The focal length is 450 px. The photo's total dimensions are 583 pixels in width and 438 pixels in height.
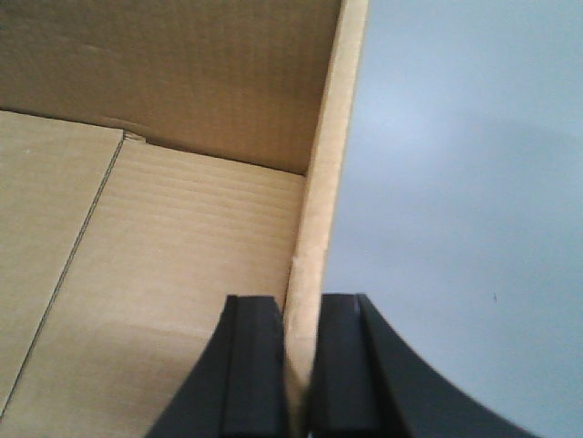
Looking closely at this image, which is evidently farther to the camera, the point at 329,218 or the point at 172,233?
the point at 172,233

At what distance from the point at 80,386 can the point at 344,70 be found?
25.2 cm

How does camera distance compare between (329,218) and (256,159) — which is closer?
(329,218)

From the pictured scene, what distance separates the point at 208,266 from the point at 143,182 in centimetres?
8.1

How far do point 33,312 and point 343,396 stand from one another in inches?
10.84

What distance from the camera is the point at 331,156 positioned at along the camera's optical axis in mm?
111

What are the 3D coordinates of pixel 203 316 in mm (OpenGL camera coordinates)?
(-56, -73, -293)

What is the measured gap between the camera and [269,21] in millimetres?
197

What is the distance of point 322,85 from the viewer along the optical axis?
0.229 m

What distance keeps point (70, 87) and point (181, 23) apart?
12.2 centimetres

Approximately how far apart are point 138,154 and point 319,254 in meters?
0.265

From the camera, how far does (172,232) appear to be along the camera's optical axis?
312mm

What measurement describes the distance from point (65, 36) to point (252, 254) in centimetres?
17.1

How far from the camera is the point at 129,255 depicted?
0.303 meters

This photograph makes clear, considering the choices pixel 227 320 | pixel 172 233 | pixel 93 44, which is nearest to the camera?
pixel 227 320

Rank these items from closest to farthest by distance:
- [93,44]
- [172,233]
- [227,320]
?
[227,320]
[93,44]
[172,233]

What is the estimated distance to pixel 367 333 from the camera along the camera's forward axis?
0.091 metres

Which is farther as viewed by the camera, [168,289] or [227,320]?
[168,289]

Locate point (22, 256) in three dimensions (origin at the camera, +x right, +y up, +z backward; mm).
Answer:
(-178, -36, -302)

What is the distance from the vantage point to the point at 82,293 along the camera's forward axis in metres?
0.293

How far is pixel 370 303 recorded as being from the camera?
0.103 metres

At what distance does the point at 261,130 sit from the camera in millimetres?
290

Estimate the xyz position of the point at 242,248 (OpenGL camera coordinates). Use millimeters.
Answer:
(-33, -32, -313)
